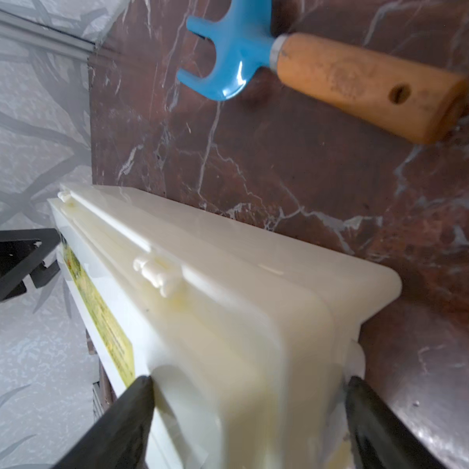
So how far away from us is the yellow-green label @ 126,358 in this picture? Reply in plain English.
Answer: Depth: 114 millimeters.
Straight-line distance, the handle @ 407,96 to the yellow-green label @ 126,358? Reply in plain English.
Answer: They're about 147 millimeters apart.
What's the physical length of the handle @ 407,96? Reply in plain English.
Answer: close to 82 millimeters
